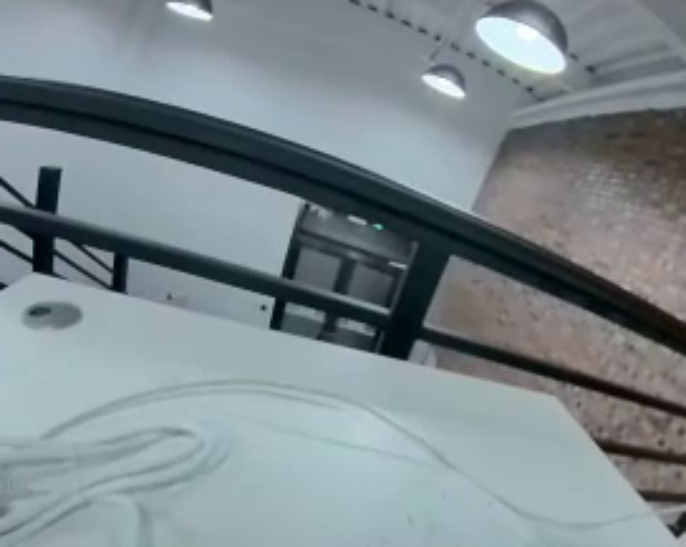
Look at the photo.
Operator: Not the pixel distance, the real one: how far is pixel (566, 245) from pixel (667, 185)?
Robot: 1.03 meters
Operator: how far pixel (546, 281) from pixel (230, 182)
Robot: 4.79 meters
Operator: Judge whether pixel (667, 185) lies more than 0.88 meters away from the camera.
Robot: yes
